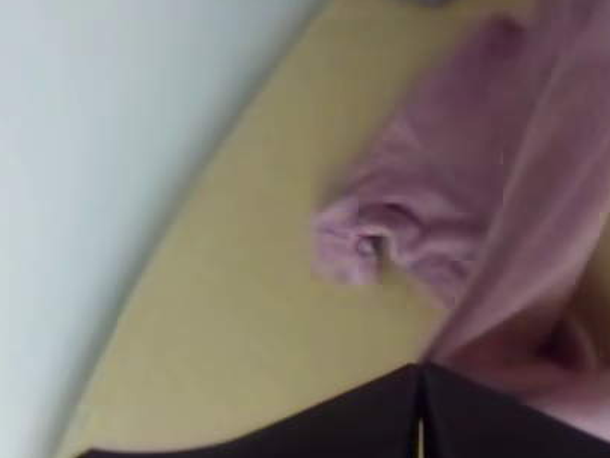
Depth reading at pixel (371,74)?
A: 23 centimetres B: 51 centimetres C: 11 centimetres

B: 51 centimetres

Which of the two, pixel (463,2) or pixel (404,360), is further from the camera?
A: pixel (463,2) B: pixel (404,360)

A: pixel (463,2)

How far off is pixel (411,74) from whoever took this picture?
A: 48 centimetres B: 72 centimetres

A: 48 centimetres

